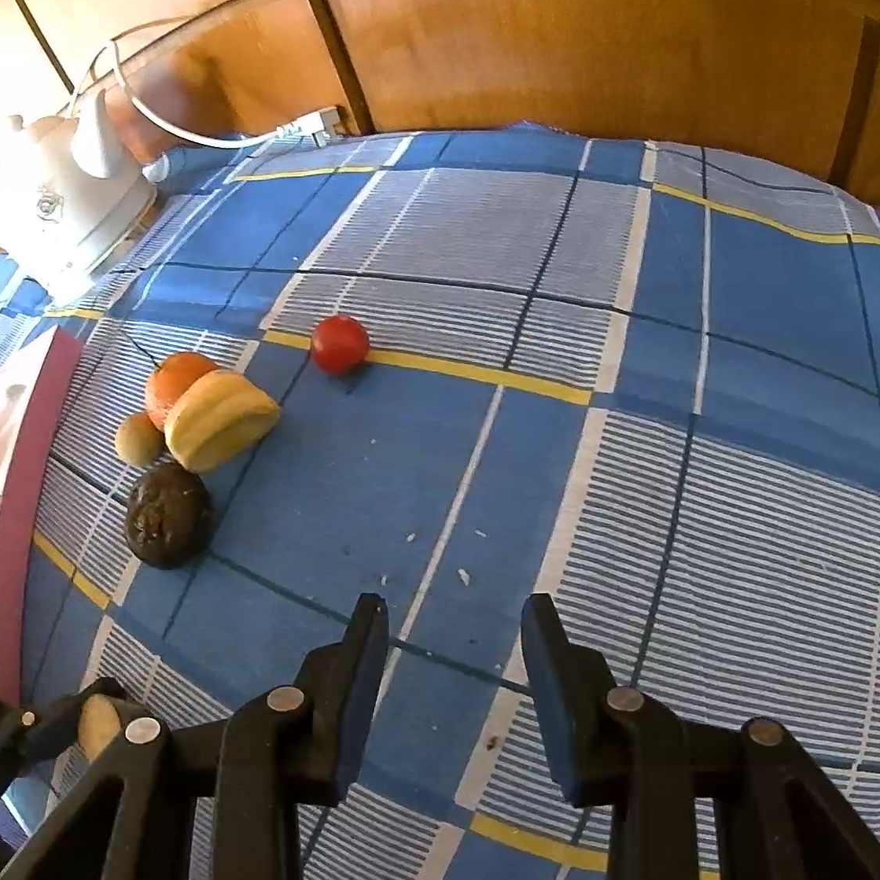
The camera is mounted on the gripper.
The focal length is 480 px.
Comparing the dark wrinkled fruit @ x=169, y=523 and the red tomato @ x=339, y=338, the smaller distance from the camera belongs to the dark wrinkled fruit.
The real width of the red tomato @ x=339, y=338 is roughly 2.6 cm.
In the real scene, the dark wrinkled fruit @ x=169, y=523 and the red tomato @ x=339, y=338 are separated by 10.3 cm, point to point.
